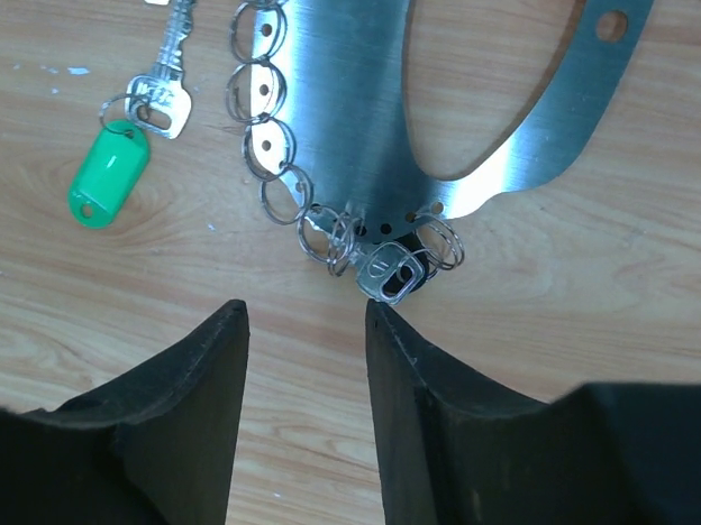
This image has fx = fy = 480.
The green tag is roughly 22 millimeters across.
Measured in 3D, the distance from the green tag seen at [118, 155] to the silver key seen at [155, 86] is 30 millimeters.
